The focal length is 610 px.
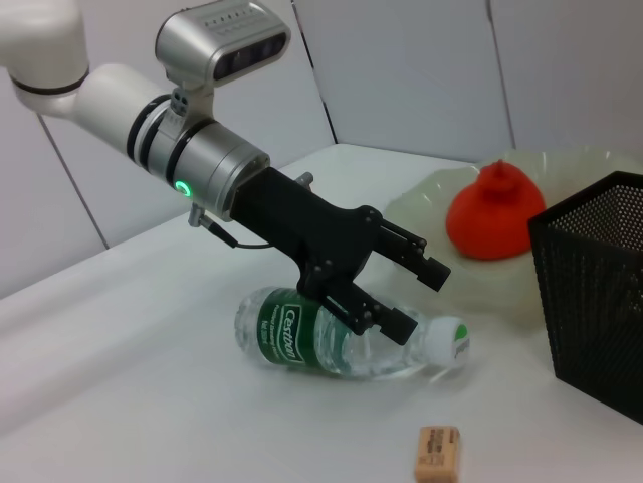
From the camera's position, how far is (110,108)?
1.305 feet

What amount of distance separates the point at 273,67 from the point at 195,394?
611 millimetres

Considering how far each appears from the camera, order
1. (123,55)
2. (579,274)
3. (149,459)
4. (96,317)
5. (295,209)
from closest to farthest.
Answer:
1. (579,274)
2. (295,209)
3. (149,459)
4. (96,317)
5. (123,55)

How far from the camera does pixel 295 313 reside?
0.434 meters

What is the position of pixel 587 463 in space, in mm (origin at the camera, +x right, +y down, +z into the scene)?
(135, 115, 321)

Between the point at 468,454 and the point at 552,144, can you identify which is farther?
the point at 552,144

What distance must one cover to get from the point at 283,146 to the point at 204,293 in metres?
0.407

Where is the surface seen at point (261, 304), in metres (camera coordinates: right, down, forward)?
(-0.050, 0.046, 0.459)

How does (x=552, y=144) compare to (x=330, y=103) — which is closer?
(x=552, y=144)

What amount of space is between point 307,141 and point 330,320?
635 millimetres

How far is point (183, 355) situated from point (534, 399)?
1.020 feet

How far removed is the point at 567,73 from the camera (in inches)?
22.93

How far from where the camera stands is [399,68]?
798 mm

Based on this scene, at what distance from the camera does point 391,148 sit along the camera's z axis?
0.905m

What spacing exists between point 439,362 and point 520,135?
368 millimetres

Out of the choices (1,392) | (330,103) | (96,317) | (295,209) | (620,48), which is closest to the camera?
(295,209)

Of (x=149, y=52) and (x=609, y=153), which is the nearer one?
(x=609, y=153)

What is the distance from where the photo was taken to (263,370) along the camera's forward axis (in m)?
0.489

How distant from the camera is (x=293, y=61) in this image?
96.7cm

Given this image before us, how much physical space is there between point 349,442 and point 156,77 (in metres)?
0.654

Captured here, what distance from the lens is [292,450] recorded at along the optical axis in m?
0.397

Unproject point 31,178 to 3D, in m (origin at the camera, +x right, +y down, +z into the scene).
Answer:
(-0.402, -0.088, 0.832)

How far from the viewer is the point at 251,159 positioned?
378 millimetres
